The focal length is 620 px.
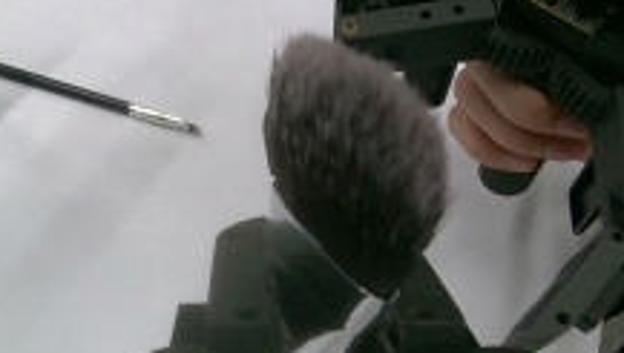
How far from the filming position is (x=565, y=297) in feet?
0.514

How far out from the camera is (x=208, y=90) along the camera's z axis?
333mm

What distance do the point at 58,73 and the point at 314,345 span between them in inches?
10.40

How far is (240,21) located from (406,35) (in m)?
0.200

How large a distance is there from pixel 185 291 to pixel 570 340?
184 millimetres

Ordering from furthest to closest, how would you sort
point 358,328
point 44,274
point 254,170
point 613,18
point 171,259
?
point 254,170 > point 171,259 > point 44,274 > point 613,18 > point 358,328

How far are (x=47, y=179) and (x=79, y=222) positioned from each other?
0.087 feet

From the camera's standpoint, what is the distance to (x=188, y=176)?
0.290 m

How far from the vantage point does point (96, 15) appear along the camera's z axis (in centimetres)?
34.3

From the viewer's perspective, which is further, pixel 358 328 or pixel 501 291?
pixel 501 291

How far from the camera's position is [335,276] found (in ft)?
0.259

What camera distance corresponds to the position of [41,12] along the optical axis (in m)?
0.330

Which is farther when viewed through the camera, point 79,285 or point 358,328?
point 79,285

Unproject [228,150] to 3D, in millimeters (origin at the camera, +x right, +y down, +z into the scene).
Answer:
(-42, -13, 310)

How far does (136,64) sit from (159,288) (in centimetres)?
13.7

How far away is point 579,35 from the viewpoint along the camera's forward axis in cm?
19.1

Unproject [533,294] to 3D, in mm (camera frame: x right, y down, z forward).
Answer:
(108, 58, 314)

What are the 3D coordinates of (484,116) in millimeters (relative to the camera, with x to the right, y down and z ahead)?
(63, -22, 241)

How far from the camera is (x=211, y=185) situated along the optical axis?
0.955 feet

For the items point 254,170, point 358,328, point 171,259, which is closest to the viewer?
point 358,328

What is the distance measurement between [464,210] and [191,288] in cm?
15.7

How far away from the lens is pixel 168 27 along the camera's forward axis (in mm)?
356

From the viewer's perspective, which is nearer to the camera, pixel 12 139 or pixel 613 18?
pixel 613 18
